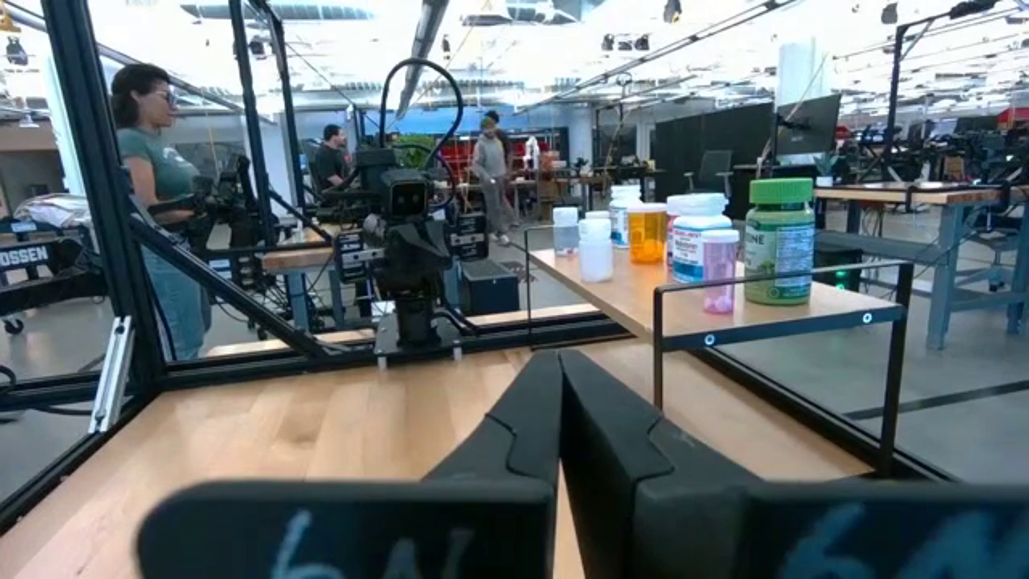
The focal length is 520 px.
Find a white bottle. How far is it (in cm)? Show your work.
Pixel: (701, 208)
Endpoints: (701, 281), (704, 194)
Apparent span = √((704 - 701)² + (281 - 194)²) = 87 px
Actual span ≈ 8.4 cm
Depth = focal length × actual span / apparent span = 520 × 8.4 / 87 = 50.2 cm
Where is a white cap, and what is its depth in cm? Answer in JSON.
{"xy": [563, 216], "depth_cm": 68.7}
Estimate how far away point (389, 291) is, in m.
0.75
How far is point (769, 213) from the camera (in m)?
0.40
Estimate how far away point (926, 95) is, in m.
4.42
